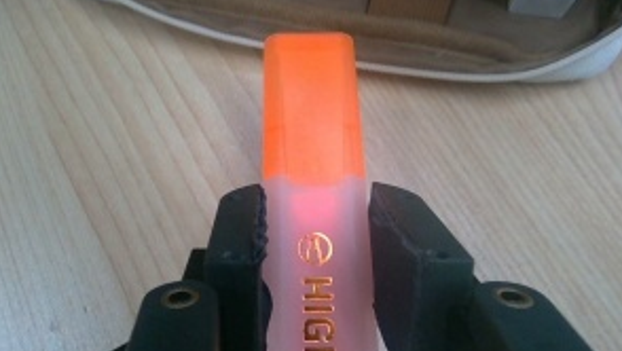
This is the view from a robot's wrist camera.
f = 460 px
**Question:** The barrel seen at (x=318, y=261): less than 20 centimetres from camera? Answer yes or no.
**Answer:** yes

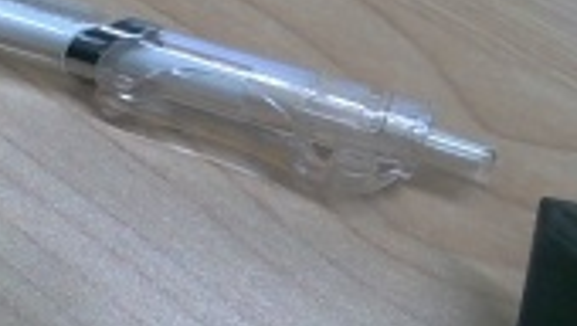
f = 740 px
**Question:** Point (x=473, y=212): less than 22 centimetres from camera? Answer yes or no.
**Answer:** yes

